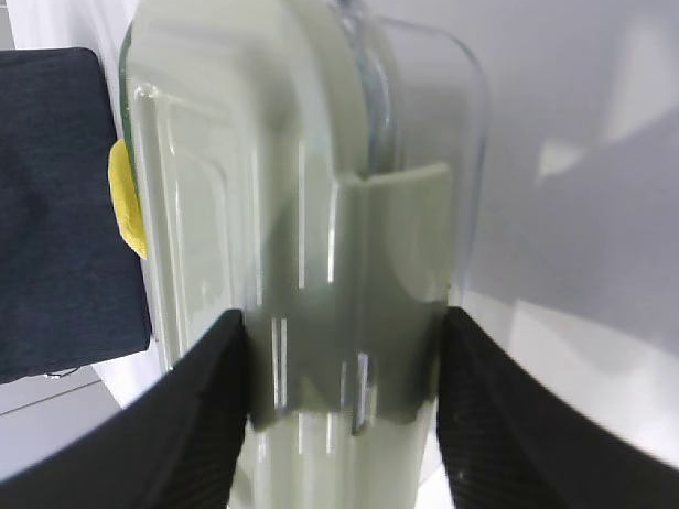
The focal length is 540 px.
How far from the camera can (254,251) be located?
99mm

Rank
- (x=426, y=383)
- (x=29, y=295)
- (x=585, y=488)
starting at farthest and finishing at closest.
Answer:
(x=29, y=295)
(x=426, y=383)
(x=585, y=488)

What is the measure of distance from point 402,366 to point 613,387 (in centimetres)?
4.7

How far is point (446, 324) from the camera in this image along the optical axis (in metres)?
0.11

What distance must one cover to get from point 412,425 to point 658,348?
50 mm

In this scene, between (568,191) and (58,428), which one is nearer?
(568,191)

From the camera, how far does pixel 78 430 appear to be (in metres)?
1.20

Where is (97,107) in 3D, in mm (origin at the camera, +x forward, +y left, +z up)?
(383, 171, 104)

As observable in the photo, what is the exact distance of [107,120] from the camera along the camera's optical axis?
386mm

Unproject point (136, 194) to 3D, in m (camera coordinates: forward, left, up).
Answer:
(0.250, 0.094, 0.028)

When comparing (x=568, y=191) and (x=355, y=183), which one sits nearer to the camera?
(x=355, y=183)

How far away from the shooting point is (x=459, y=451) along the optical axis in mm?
99

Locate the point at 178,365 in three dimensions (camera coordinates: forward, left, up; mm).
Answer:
(94, 27, -19)

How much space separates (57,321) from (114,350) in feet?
0.16

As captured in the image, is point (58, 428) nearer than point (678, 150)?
No

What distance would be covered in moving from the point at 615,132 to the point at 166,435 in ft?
0.30

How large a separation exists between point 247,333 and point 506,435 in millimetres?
53

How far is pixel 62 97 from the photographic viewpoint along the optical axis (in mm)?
372

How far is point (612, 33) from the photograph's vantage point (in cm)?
9.7

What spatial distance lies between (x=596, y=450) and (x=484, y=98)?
8.0cm

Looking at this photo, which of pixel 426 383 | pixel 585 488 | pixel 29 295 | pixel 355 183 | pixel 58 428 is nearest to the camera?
pixel 585 488

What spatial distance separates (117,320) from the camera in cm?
41.2

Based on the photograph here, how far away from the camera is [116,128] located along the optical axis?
39.1 cm
